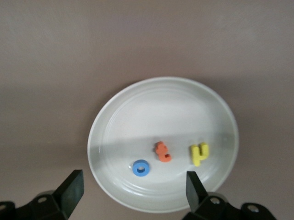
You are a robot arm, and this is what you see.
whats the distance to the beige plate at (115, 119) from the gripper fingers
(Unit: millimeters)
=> About 93 millimeters straight-line.
